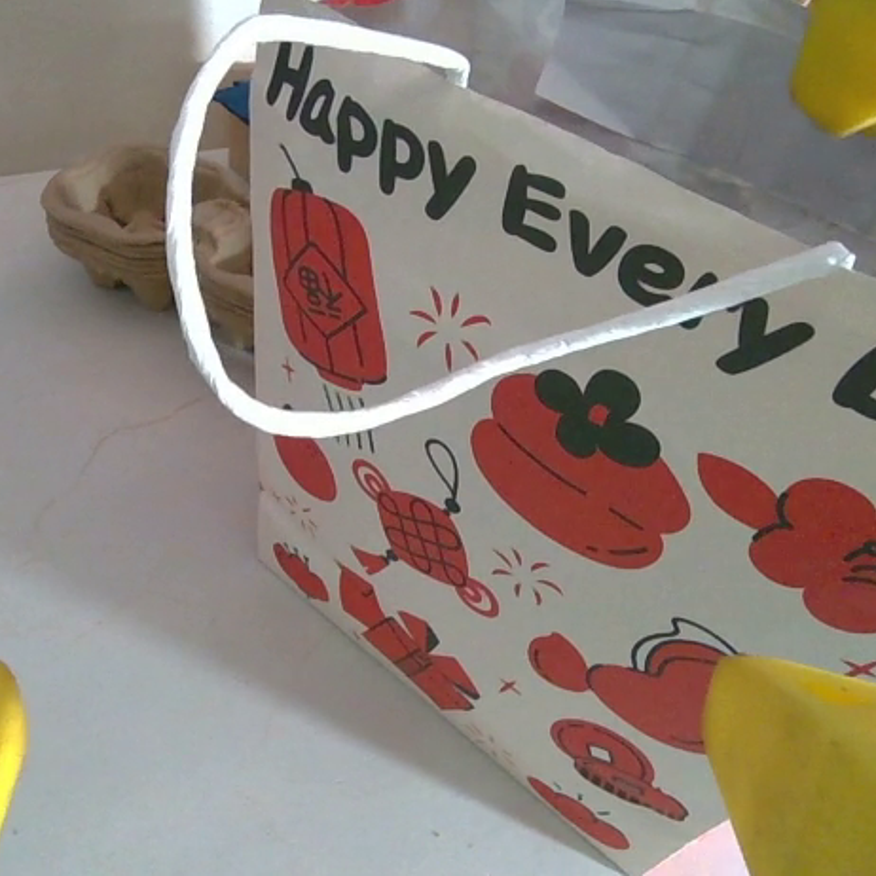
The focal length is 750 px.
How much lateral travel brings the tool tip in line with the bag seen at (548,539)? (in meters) 0.052 m to the right
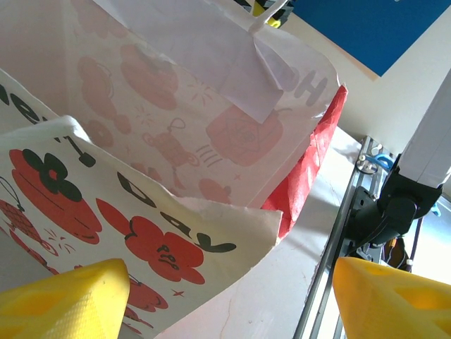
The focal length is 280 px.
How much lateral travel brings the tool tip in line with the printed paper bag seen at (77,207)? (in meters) 0.066 m to the left
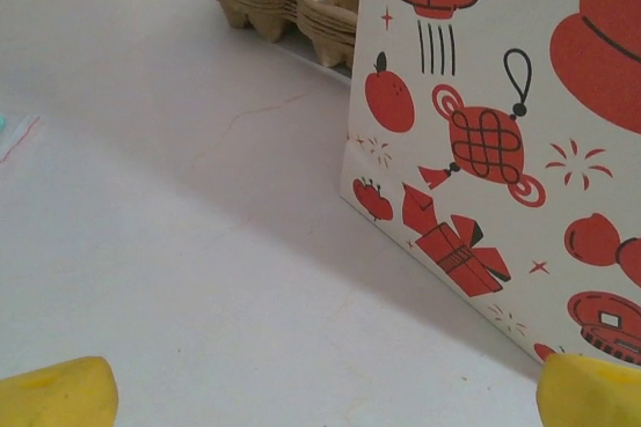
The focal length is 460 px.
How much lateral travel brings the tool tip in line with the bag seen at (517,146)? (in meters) 0.077 m to the right
